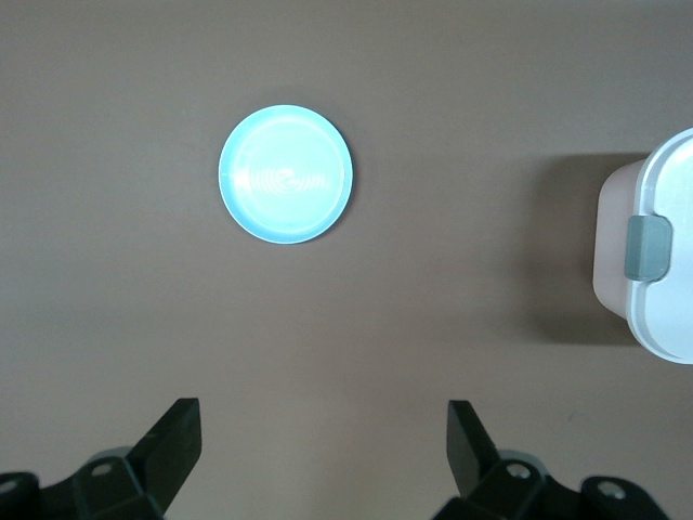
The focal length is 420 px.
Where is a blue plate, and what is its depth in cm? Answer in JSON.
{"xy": [285, 163], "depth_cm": 57.6}
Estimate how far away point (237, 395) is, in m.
0.631
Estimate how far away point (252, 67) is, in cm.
57.0
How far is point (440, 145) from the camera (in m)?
0.562
